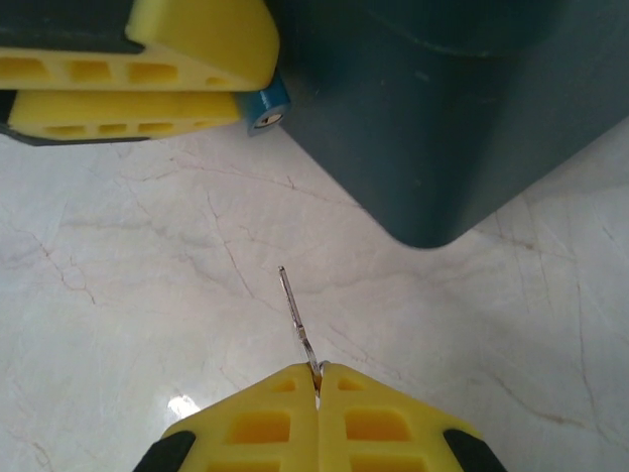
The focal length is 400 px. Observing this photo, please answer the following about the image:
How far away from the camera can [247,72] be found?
9.0 cm

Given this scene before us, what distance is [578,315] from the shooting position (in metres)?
0.124

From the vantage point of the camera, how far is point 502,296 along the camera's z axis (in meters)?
0.133

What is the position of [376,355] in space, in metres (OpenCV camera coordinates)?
(0.022, 0.042, 0.140)

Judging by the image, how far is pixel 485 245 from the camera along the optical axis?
0.462 ft

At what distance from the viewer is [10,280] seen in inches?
8.67

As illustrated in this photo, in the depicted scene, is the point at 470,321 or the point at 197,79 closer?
the point at 197,79

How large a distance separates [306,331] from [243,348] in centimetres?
2.8

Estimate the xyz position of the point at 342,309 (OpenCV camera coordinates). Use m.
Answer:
(0.010, 0.028, 0.150)

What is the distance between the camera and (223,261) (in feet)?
0.578

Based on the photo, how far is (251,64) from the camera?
3.55 inches

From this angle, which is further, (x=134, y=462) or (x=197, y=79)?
(x=134, y=462)

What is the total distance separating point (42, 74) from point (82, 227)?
0.533ft

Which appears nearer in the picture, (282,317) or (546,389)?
(546,389)

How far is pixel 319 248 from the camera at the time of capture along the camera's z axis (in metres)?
0.163

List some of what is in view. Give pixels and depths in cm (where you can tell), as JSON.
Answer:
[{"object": "padlock", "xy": [266, 103], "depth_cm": 10.2}, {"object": "box", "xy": [447, 115]}, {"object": "key", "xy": [296, 318], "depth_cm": 15.3}]

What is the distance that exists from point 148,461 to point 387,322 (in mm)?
100
